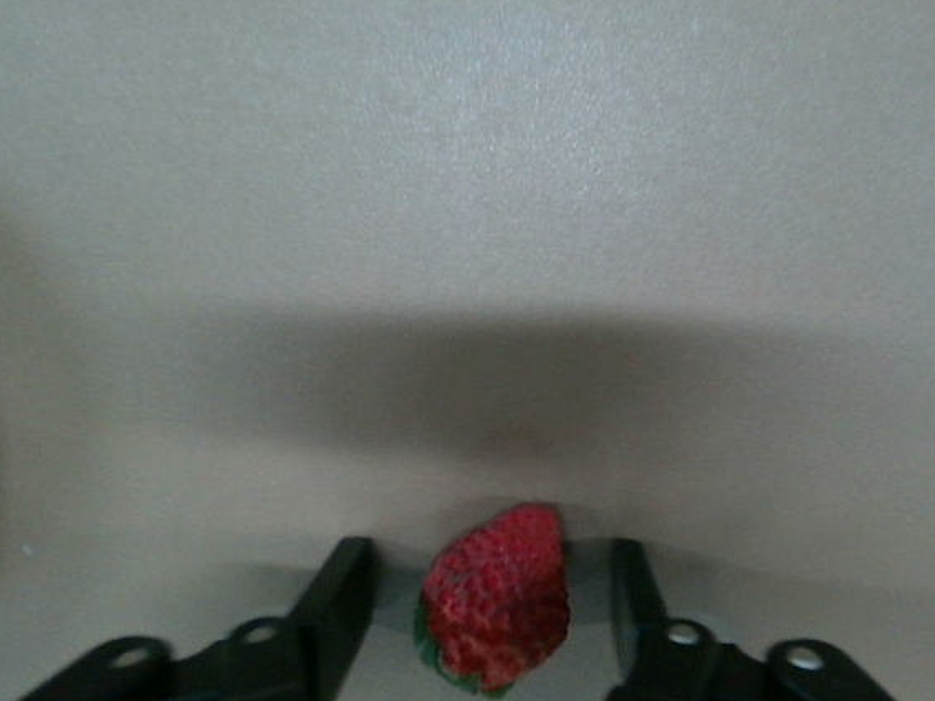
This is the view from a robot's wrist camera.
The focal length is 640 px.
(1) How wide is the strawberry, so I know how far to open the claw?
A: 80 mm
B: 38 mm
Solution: B: 38 mm
